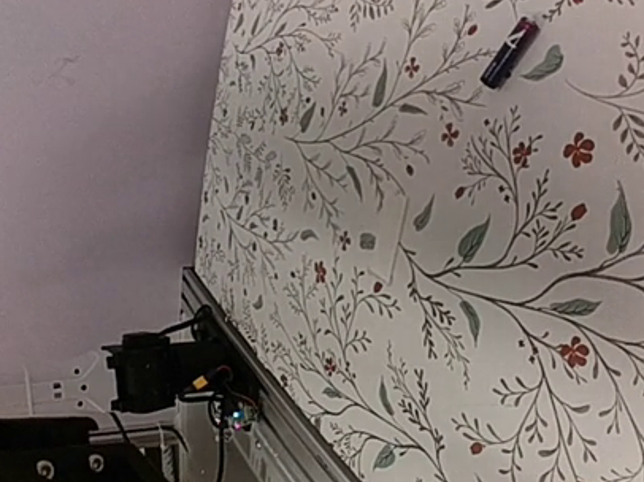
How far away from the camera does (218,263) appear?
0.677 metres

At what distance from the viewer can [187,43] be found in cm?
70.8

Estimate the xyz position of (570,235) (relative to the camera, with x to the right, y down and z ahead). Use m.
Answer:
(0.116, -0.003, 0.236)

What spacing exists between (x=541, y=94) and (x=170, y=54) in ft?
1.911

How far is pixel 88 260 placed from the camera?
0.735m

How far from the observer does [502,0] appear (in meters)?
0.271

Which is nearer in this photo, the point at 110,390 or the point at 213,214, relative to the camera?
the point at 110,390

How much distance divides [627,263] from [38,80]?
0.696 m

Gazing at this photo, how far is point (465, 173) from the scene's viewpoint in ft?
0.983

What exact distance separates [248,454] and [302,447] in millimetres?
144

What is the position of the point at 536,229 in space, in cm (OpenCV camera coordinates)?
(10.7, -0.6, 25.5)

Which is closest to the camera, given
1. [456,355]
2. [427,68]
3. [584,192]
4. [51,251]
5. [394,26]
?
[584,192]

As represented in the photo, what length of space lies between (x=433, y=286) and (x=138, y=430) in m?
0.722

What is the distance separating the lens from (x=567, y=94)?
23.6cm

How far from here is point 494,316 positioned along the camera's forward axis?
0.279 metres

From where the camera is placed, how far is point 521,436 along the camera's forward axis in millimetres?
258

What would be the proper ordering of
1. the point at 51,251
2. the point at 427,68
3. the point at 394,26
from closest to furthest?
1. the point at 427,68
2. the point at 394,26
3. the point at 51,251

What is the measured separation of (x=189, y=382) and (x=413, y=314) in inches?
13.73

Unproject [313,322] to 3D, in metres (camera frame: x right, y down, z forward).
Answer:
(-0.008, 0.069, 0.456)

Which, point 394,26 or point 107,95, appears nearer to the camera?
point 394,26

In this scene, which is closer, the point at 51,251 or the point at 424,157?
the point at 424,157

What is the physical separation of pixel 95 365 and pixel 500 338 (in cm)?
42.6

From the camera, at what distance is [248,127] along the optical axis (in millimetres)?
594
